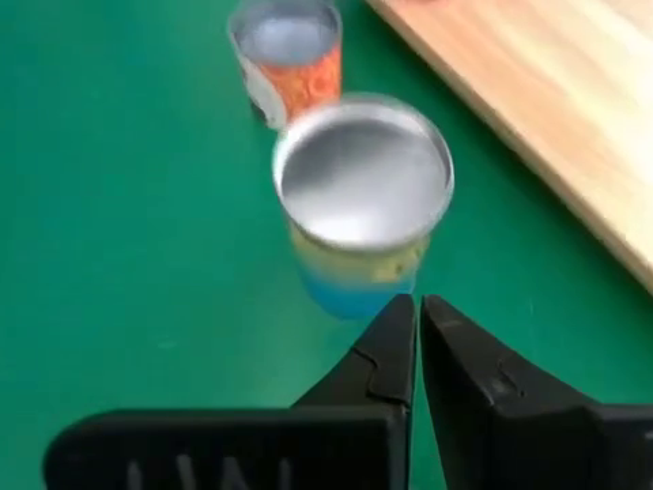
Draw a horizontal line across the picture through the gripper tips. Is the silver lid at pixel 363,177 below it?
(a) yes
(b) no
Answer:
b
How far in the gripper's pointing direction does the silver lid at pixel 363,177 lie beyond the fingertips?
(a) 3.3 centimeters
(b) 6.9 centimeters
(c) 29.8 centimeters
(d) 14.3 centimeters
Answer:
b
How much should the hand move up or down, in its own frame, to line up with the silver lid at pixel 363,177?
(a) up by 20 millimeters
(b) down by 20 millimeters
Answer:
a
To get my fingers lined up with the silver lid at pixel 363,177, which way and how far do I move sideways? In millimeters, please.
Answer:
Left by 18 millimeters
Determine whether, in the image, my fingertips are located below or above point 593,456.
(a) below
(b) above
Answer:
b
